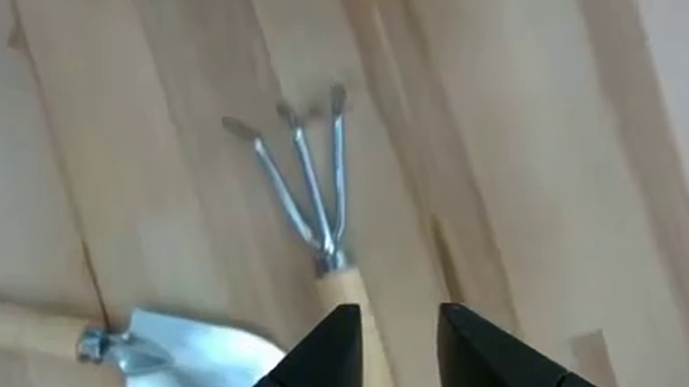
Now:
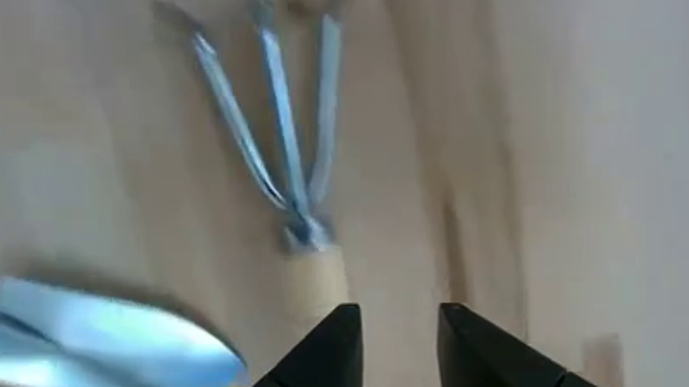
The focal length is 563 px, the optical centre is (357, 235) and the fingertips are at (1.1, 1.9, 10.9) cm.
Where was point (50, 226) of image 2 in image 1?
[164, 272]
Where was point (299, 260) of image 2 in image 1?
[328, 279]
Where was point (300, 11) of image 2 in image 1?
[318, 114]
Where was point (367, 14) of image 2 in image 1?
[364, 113]
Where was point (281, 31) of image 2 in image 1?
[306, 129]
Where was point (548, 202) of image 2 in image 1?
[519, 231]
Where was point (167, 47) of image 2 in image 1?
[234, 148]
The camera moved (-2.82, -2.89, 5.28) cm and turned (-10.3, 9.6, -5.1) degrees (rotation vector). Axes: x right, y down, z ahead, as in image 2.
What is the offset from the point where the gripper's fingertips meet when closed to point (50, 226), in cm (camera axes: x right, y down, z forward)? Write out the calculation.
In image 1: (164, 272)
Lens distortion: small
Corrected for the turn = (164, 272) rotated by (10.3, -9.6, 5.1) degrees = (51, 146)
Parallax in y = 146 - 226 = -80 px
Pixels from centre = 146 - 235 = -89 px
Depth = (focal length * move down - pixels from centre * move ahead) / parallax = (563 * (-2.89) - (-89) * 5.28) / (-80) = (-1627.07 - (-469.92)) / (-80) = -1157.15 / (-80) = 14.5 cm
Right of the camera = (x - centre x) * depth / focal length = (50 - 357) * 14.5 / 563 = -7.9 cm
Down from the camera = (y - centre y) * depth / focal length = (226 - 235) * 14.5 / 563 = -0.2 cm
From the fingertips = (right, down, depth) - fingertips = (-7.9, -0.2, 14.5) - (1.1, 1.9, 10.9) = (-9.0, -2.1, 3.6) cm
Would the fingertips close on that exact spot? no
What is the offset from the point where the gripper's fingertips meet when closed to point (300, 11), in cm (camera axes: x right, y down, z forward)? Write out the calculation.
In image 1: (318, 114)
Lens distortion: small
Corrected for the turn = (318, 114) rotated by (10.3, -9.6, 5.1) degrees = (233, -10)
Parallax in x = 233 - 300 = -67 px
Pixels from centre = 233 - 357 = -124 px
Depth = (focal length * move right - pixels from centre * move ahead) / parallax = (563 * (-2.82) - (-124) * 5.28) / (-67) = (-1587.66 - (-654.72)) / (-67) = -932.94 / (-67) = 13.9 cm
Right of the camera = (x - centre x) * depth / focal length = (300 - 357) * 13.9 / 563 = -1.4 cm
Down from the camera = (y - centre y) * depth / focal length = (11 - 235) * 13.9 / 563 = -5.5 cm
From the fingertips = (right, down, depth) - fingertips = (-1.4, -5.5, 13.9) - (1.1, 1.9, 10.9) = (-2.5, -7.4, 3.0) cm
Would the fingertips close on that exact spot? no
